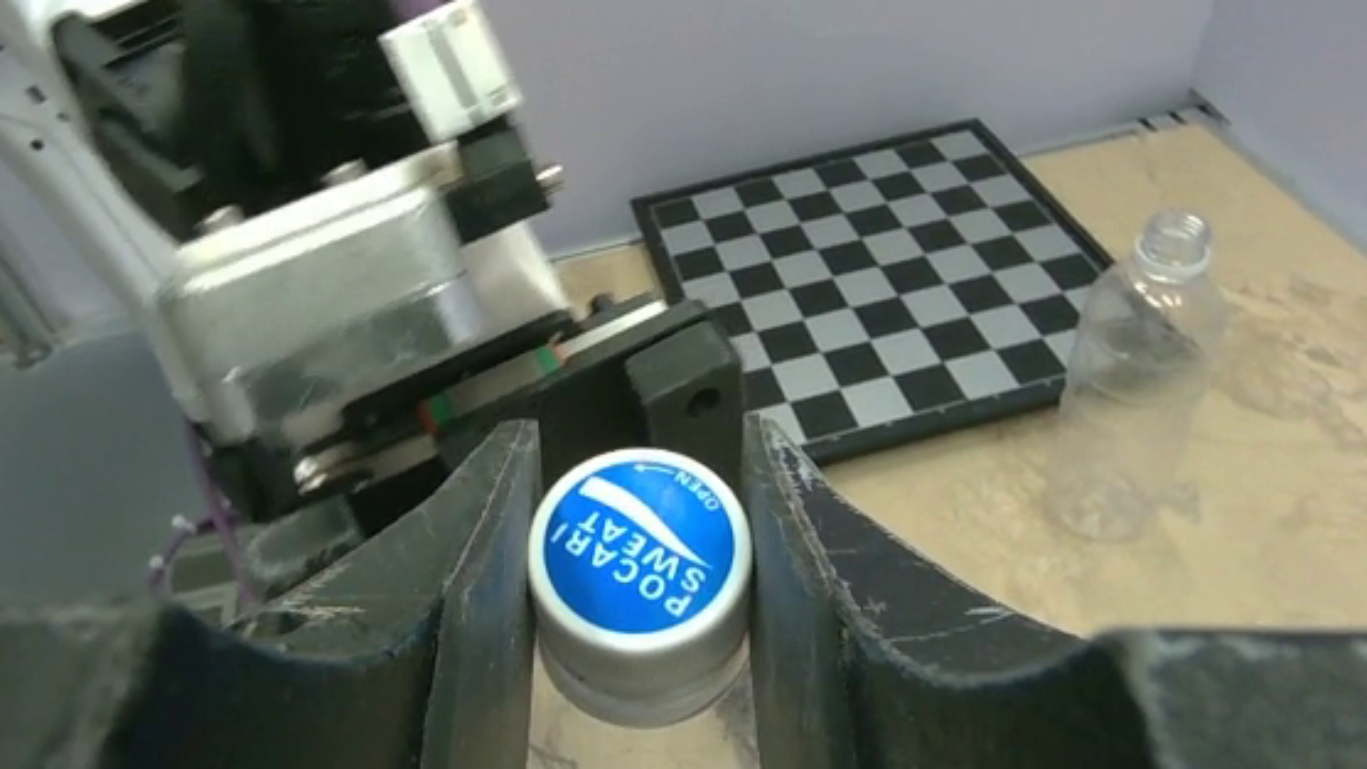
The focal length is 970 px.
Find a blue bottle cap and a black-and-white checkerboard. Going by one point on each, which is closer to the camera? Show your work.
Blue bottle cap: pixel (642, 554), depth ≈ 11.7 cm
Black-and-white checkerboard: pixel (893, 283), depth ≈ 69.8 cm
Depths: 11.7 < 69.8
Closer to the camera: blue bottle cap
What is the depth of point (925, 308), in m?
0.676
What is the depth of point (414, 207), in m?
0.133
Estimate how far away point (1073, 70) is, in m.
0.855
